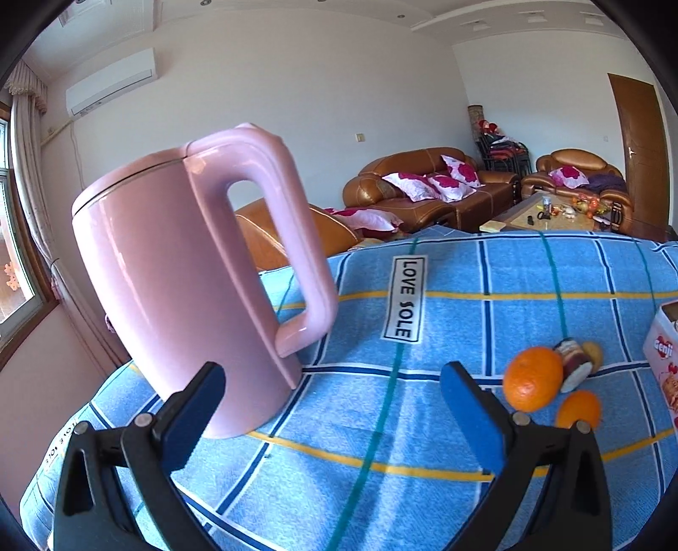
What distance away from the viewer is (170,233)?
0.127 m

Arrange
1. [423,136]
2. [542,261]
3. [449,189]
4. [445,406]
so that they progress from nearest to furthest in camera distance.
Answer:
[445,406], [542,261], [449,189], [423,136]

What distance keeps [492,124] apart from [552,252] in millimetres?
4050

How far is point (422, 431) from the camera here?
0.483 feet

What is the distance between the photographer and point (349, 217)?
4.266 ft

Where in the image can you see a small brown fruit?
(592,351)

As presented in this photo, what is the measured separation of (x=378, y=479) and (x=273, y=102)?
2.425m

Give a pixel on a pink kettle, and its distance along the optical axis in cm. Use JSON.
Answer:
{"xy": [183, 276], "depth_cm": 13.8}

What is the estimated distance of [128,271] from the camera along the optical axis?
11.8cm

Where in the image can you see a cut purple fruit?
(573, 369)

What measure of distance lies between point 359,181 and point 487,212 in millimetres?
1251

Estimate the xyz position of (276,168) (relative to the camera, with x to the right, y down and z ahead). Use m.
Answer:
(-0.031, -0.069, 0.133)

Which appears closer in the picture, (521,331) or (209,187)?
(209,187)

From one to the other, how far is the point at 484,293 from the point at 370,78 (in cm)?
299.8

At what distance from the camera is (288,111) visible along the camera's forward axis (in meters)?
1.850

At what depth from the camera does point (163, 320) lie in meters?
0.136

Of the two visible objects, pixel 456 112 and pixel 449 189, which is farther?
pixel 456 112

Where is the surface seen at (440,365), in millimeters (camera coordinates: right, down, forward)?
(88, 61, 191)

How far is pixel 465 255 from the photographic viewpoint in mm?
239

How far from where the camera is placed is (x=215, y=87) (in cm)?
145.2
